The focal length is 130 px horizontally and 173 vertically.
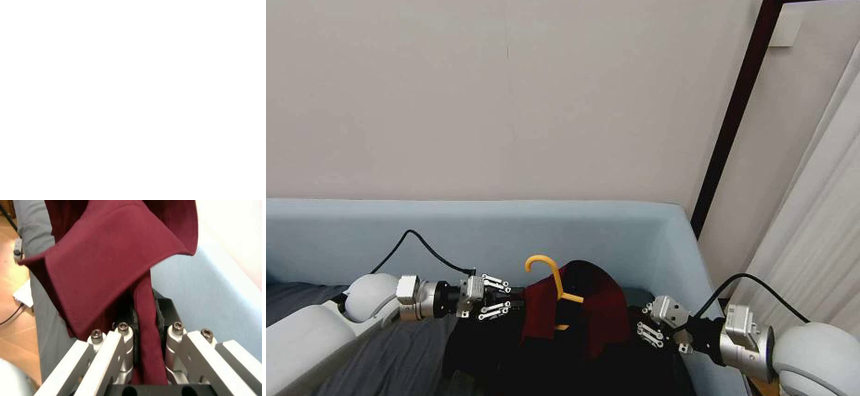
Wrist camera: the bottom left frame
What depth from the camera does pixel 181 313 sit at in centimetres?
70.4

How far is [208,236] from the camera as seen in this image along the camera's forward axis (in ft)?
2.22
